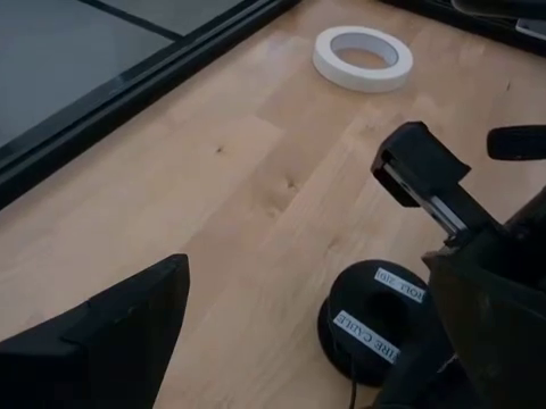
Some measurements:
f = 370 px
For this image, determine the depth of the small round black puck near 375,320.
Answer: 20.3 centimeters.
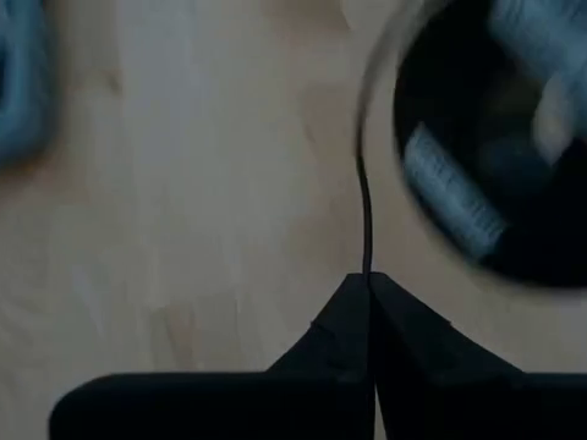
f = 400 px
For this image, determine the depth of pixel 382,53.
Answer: 20.8 centimeters.
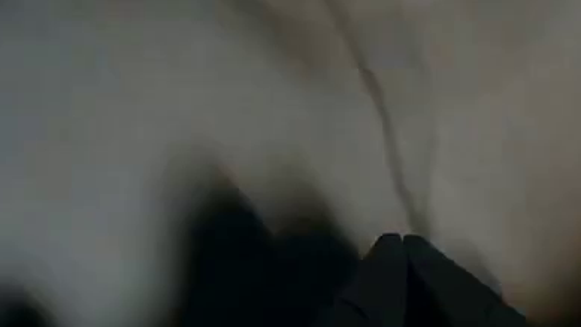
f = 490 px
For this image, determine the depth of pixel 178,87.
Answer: 12.8 centimeters.
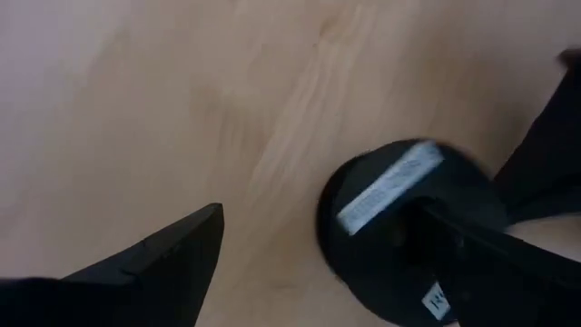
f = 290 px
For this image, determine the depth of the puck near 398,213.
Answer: 10.5 centimeters.
